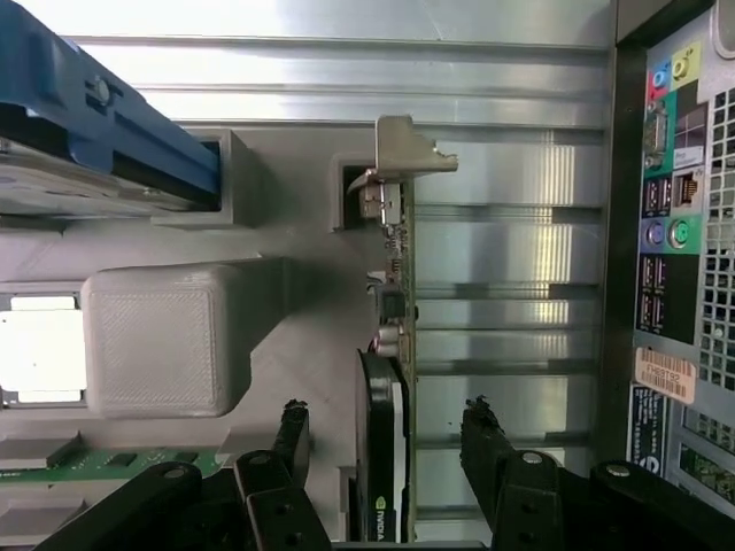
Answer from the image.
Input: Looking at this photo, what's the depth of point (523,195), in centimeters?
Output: Roughly 22.8 centimeters from the viewpoint.
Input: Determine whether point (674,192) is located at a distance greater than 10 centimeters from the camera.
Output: Yes.
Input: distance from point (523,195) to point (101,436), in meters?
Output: 0.244 meters or so.
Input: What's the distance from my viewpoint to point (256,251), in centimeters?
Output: That's 22.3 centimeters.
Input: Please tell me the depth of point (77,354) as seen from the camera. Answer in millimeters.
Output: Roughly 207 millimeters from the viewpoint.
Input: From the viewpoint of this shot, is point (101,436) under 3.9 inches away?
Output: No.
